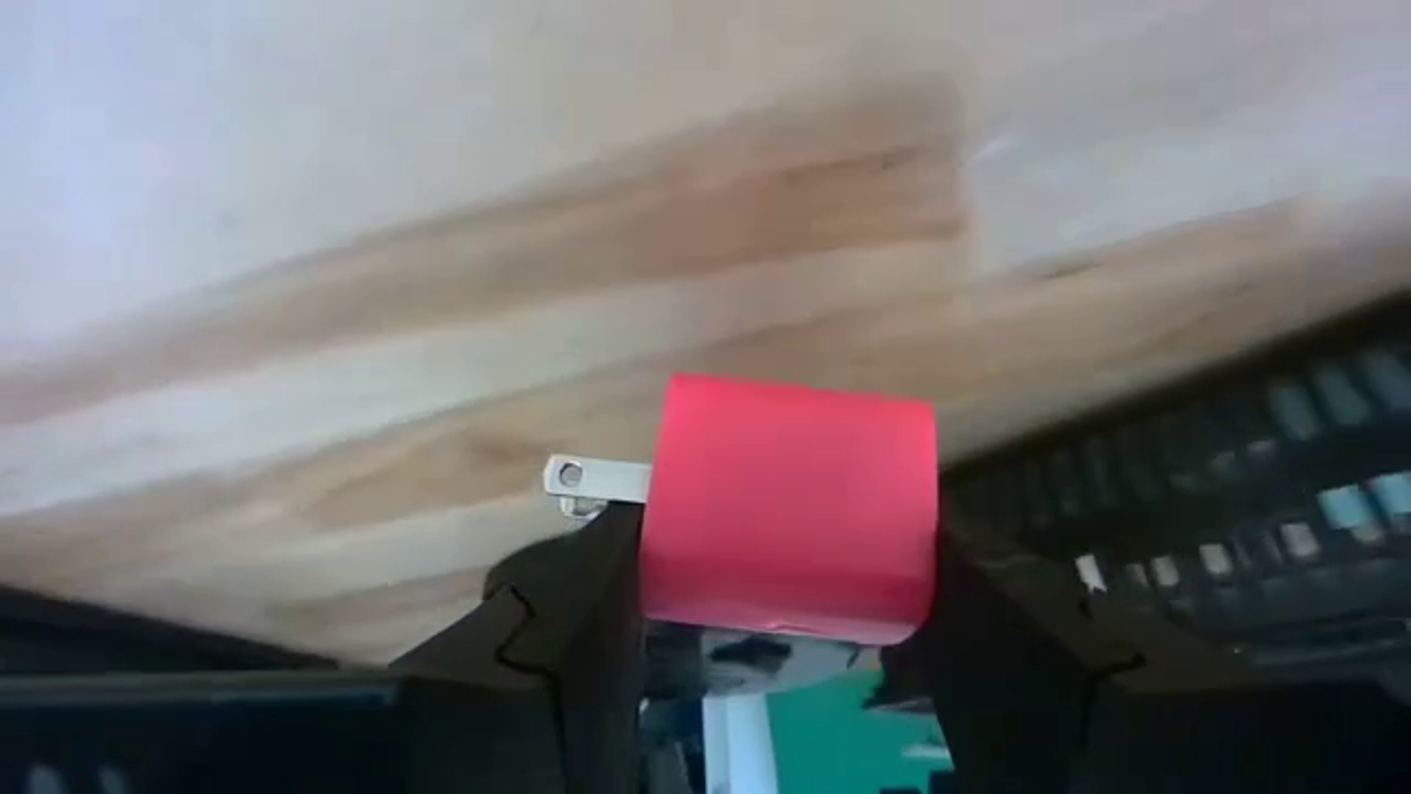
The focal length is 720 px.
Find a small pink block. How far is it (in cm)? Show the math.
Position in the image: (790, 528)
Opposite edges: (649, 494), (938, 527)
Span in pixels = √((938 - 649)² + (527 - 494)²) = 291 px
Real span ≈ 3.9 cm
Depth = focal length × real span / span in pixels = 720 × 3.9 / 291 = 9.6 cm
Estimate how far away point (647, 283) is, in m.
0.122
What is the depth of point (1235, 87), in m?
0.097
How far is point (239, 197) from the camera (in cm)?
9.9
